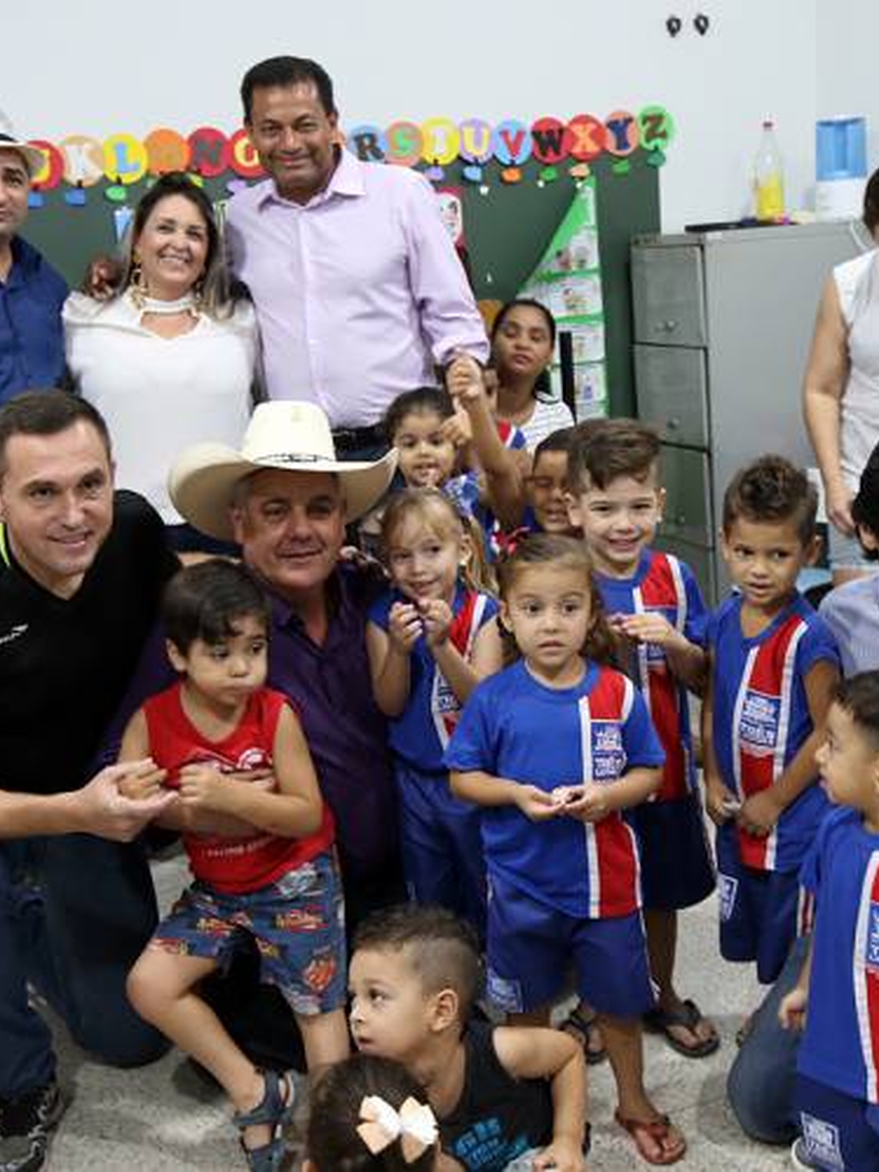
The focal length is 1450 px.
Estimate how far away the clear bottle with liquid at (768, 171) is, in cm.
551.6
